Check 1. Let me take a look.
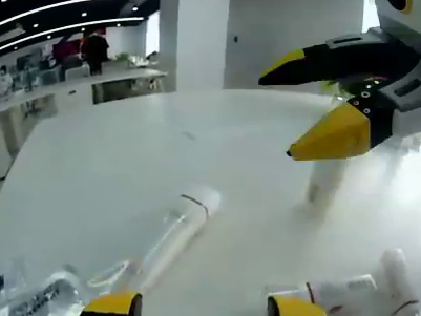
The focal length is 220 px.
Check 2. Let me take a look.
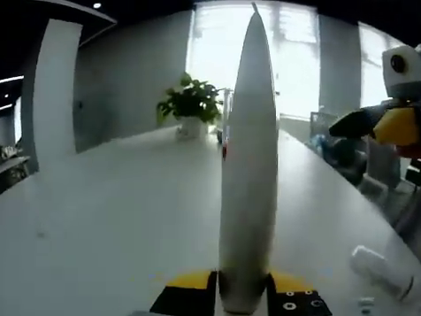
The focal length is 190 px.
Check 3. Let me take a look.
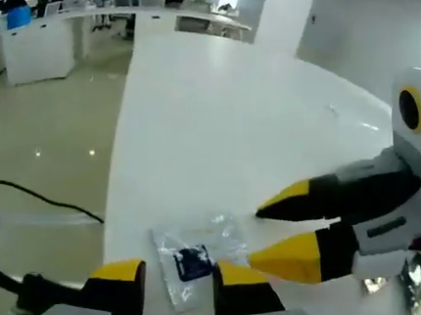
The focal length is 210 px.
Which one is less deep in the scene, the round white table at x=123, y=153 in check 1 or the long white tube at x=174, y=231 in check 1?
The long white tube.
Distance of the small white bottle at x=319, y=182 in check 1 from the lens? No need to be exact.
0.27 m.
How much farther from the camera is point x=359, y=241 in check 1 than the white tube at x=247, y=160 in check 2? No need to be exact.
0.16 m.
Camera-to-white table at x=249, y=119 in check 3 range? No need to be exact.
0.29 m.
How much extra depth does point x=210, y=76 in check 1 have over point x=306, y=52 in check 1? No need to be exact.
2.51 m.
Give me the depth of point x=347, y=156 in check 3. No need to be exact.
0.29 m.
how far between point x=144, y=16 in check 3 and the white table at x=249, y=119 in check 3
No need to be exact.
1.94 m.
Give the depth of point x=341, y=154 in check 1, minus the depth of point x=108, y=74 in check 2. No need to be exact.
-2.09 m.
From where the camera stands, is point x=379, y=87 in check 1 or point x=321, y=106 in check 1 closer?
Point x=379, y=87 in check 1.
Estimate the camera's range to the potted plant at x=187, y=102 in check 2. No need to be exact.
0.94 m.
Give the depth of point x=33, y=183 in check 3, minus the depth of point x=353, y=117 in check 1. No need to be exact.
0.77 m.
